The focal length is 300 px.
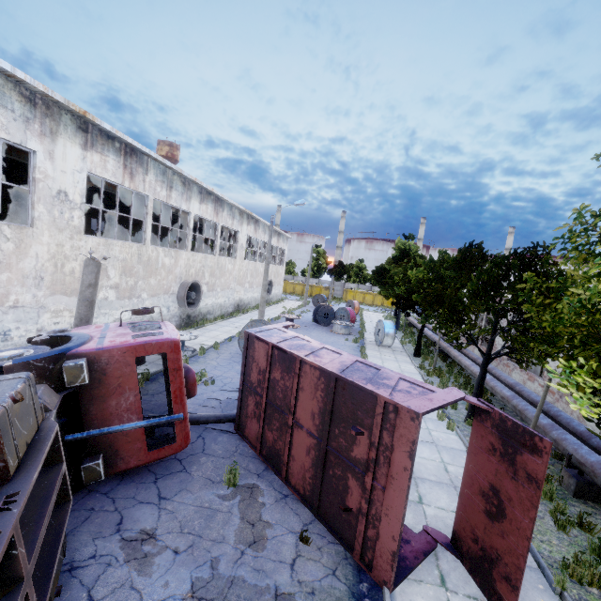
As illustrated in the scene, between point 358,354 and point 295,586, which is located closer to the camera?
point 295,586

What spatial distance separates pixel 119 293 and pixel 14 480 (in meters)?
13.0

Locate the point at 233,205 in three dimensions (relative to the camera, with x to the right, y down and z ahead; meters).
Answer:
(-5.75, -8.17, 25.75)

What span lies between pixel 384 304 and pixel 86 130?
52.6 m

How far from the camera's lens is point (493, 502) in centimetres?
501

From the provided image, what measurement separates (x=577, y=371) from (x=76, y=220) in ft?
52.1

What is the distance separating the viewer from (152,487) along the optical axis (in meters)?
6.53

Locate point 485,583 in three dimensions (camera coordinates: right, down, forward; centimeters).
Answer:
(308, 470, 499)

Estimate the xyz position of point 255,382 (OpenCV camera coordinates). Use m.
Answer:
(-1.23, 2.26, 8.27)

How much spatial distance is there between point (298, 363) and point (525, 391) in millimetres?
11396

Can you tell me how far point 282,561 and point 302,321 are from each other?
83.2 ft

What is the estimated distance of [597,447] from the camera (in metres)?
8.65

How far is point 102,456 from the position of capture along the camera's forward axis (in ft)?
20.7

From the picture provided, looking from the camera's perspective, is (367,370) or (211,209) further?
(211,209)

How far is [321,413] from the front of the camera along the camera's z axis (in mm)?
6238

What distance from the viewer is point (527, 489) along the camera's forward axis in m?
4.46

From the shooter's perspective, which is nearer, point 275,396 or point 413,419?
point 413,419

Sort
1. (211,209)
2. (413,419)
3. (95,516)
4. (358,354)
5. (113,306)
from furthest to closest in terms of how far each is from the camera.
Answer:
(211,209)
(358,354)
(113,306)
(95,516)
(413,419)

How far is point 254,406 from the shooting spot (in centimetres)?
827

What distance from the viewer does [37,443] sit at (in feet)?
13.8

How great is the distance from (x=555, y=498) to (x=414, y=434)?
6301mm

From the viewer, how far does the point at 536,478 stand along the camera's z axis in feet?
14.3

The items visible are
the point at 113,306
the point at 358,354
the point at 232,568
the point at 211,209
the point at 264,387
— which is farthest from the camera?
the point at 211,209
